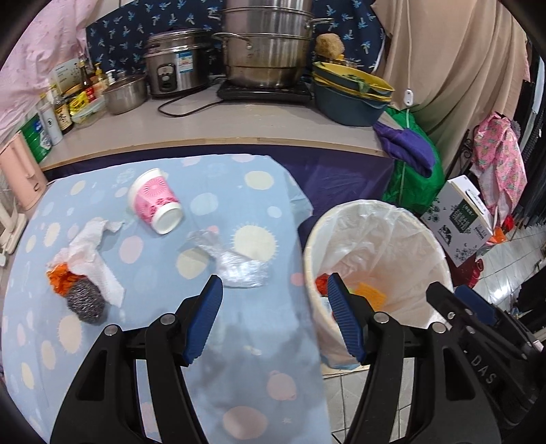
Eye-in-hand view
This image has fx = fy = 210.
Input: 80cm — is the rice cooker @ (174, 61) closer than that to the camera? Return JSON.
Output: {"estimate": true}
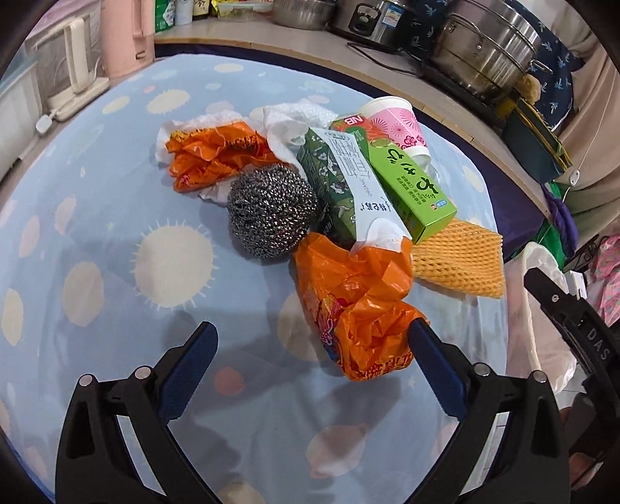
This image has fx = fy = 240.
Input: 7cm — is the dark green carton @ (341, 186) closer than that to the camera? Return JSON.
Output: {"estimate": false}
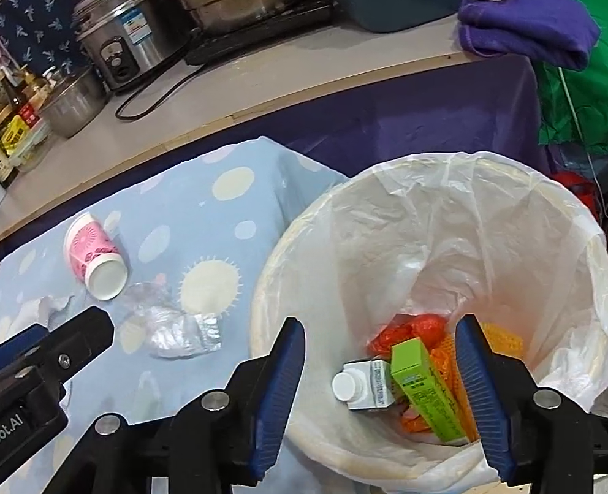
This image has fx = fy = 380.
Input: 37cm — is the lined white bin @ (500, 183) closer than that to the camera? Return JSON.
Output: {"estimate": true}
